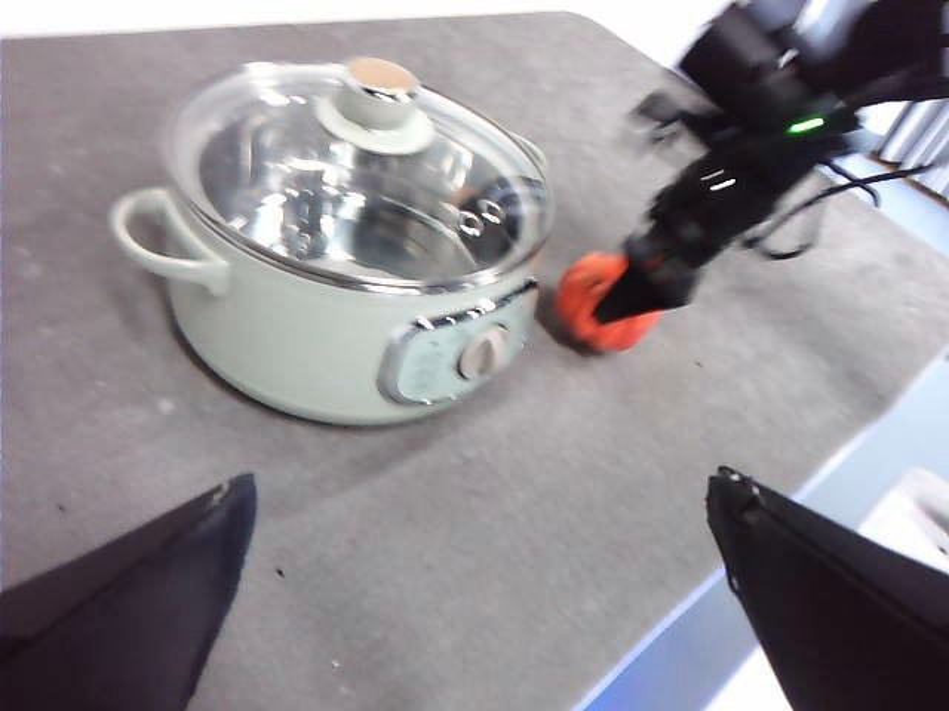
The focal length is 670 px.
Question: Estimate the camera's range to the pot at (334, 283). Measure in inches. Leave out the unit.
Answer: 13.6

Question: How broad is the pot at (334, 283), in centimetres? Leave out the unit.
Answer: 24.9

